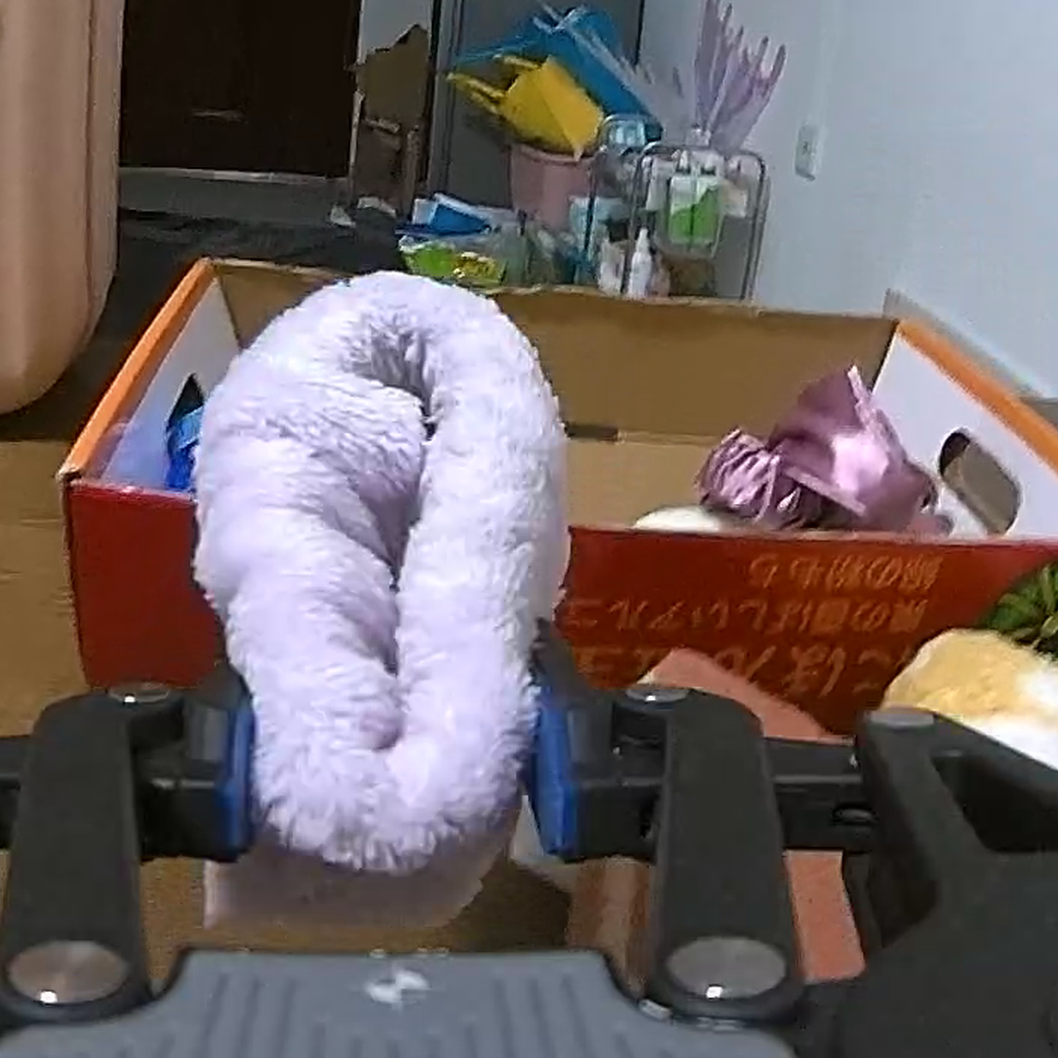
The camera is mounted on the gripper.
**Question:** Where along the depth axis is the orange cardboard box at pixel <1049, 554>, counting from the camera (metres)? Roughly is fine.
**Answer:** roughly 0.29 m

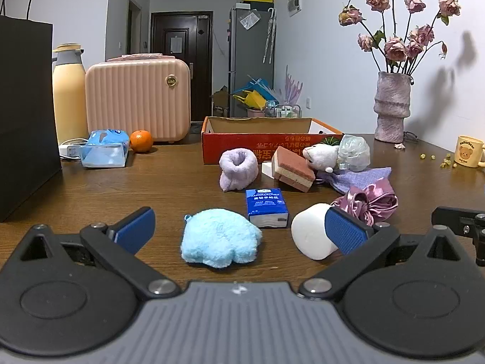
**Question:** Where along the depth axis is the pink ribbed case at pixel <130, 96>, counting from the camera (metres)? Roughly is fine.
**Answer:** roughly 0.68 m

